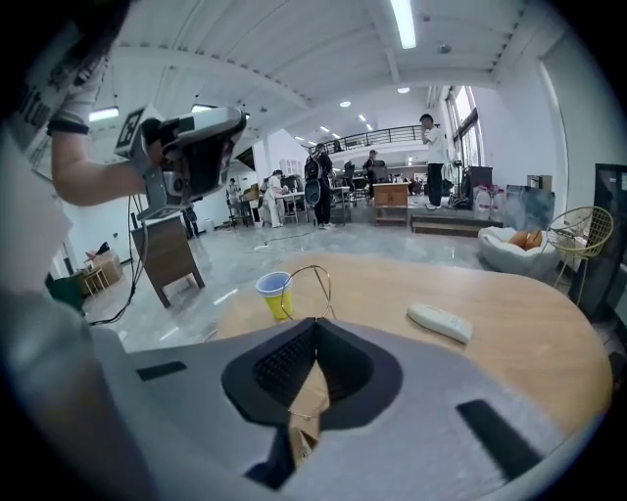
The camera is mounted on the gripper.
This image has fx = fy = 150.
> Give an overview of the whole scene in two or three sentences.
A gripper is held over a light wooden table in a large, bright indoor space with a shiny floor. Several people stand or work in the background near desks and a raised platform, and a railing runs along an upper level. Someone close to the camera on the left is next to a handheld-looking device.
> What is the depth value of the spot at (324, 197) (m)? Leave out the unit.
2.70
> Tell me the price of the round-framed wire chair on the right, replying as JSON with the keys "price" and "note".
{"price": null, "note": "The price of the chair can't be told from the photo."}
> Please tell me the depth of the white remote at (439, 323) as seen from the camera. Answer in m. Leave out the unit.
0.19
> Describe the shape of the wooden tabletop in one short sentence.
The tabletop is a broad shape with rounded corners.
